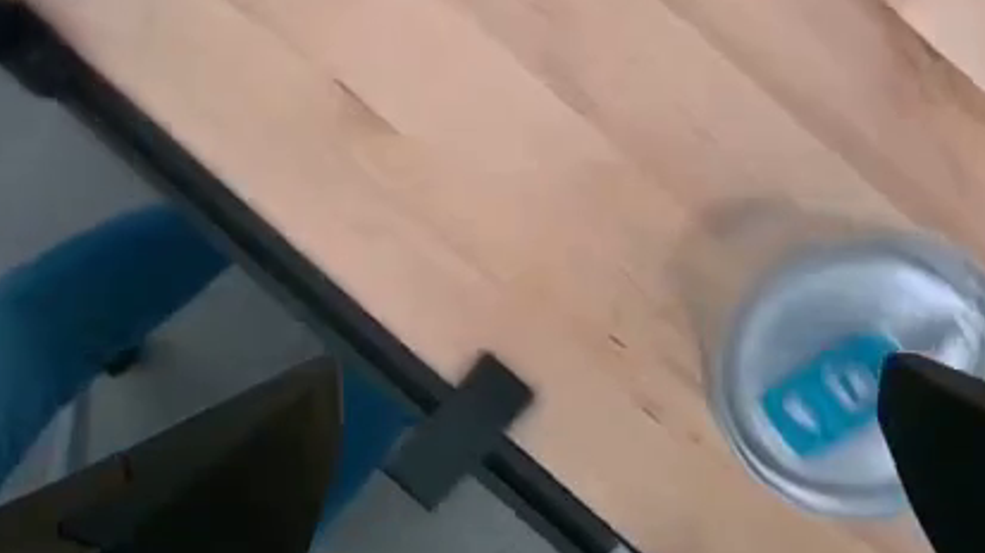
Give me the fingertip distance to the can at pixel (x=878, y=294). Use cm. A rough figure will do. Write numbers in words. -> six centimetres
